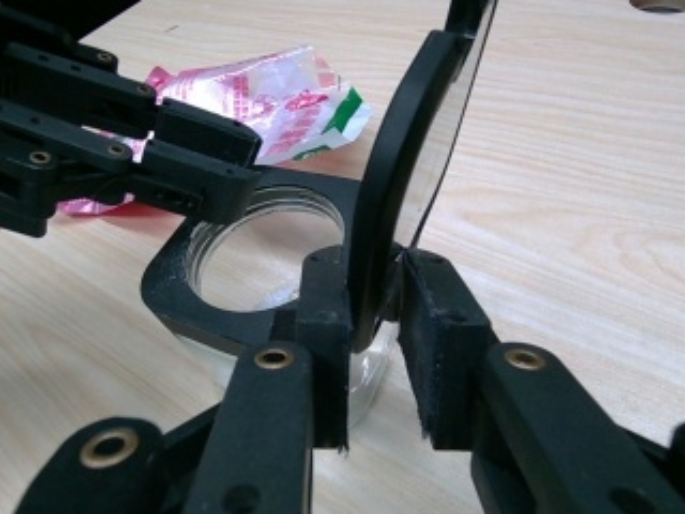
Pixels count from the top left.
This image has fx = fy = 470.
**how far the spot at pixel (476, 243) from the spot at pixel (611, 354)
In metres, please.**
About 0.08 metres

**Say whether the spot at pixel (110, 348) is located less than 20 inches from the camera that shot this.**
Yes

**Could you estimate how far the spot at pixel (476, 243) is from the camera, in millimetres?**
About 247 millimetres

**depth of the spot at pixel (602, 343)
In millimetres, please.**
About 202 millimetres

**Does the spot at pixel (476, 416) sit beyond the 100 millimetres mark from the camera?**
No

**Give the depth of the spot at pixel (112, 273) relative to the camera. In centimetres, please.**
About 28 centimetres

